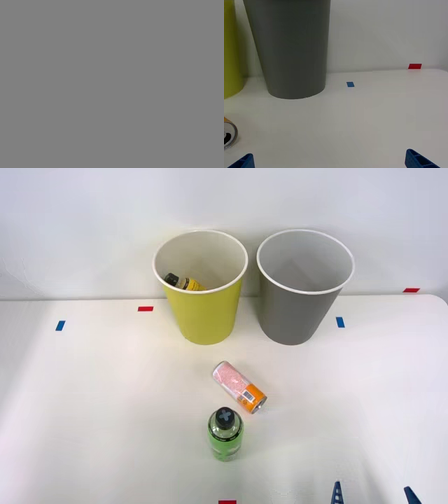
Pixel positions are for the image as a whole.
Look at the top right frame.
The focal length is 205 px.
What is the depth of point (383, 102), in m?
0.477
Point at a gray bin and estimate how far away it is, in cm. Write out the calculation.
Pixel: (289, 48)
Edge pixels: (256, 48), (327, 46)
Span in the image = sqrt((327 - 256)^2 + (48 - 46)^2) = 71 px
Real span: about 16.5 cm
Distance = focal length * real span / span in the image = 205 * 16.5 / 71 = 47.6 cm
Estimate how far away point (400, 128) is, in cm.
38.5
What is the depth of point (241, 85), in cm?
55.7
